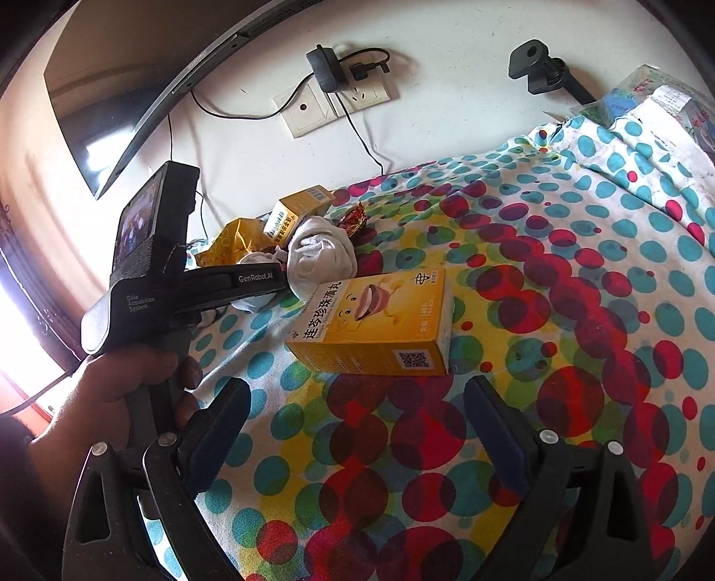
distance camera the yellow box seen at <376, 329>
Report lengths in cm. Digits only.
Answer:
13.2
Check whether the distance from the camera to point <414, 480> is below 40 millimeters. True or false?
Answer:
False.
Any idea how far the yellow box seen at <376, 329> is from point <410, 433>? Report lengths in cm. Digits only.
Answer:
5.2
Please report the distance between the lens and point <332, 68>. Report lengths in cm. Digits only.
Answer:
26.4
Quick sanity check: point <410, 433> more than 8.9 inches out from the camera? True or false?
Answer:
False.
